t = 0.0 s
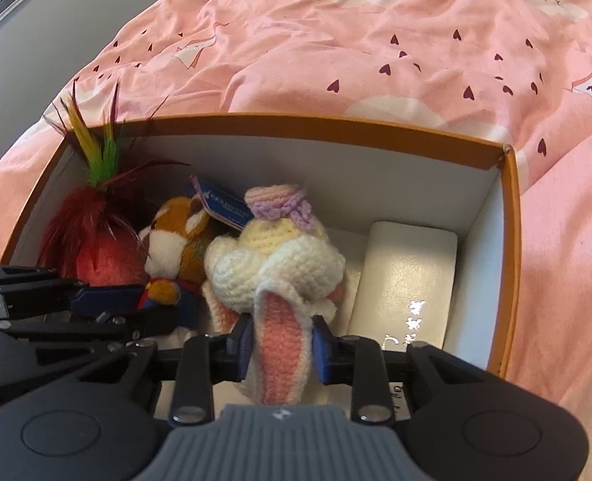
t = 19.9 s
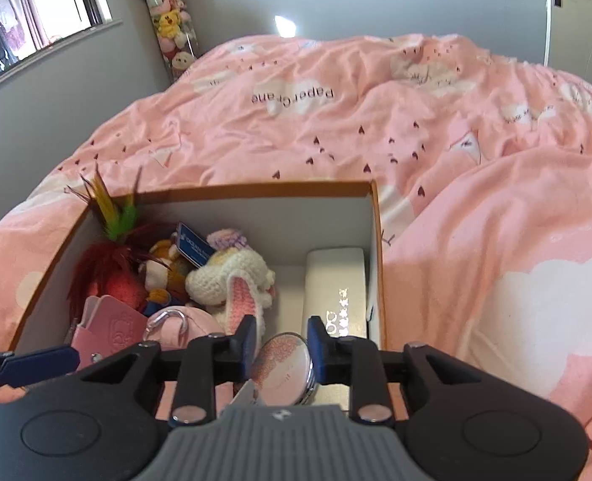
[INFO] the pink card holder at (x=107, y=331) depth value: 21 centimeters.
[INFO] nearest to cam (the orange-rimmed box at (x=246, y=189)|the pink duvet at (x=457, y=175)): The orange-rimmed box.
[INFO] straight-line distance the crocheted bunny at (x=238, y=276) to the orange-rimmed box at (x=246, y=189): 8 centimeters.
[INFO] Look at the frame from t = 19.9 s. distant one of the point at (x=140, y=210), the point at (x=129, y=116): The point at (x=129, y=116).
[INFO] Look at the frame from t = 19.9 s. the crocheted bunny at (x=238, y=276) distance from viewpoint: 25 centimeters.
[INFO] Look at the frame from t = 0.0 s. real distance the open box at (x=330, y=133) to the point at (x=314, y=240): 5 centimeters.
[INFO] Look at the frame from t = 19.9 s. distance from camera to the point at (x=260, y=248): 33 centimeters.
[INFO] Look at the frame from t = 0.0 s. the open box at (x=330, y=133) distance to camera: 14 centimeters.
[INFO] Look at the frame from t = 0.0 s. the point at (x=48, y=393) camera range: 5 centimeters.
